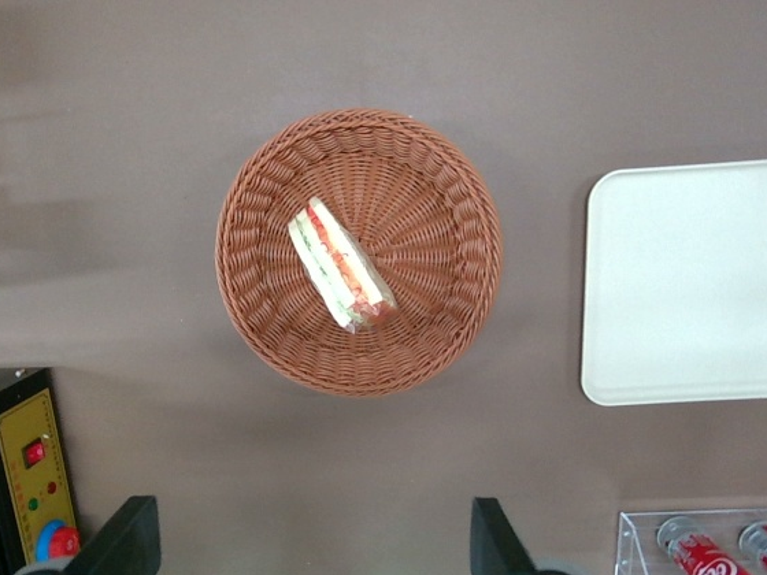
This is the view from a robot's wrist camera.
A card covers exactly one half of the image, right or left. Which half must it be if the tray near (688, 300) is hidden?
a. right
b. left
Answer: a.
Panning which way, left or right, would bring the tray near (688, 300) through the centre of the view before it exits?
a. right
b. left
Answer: a.
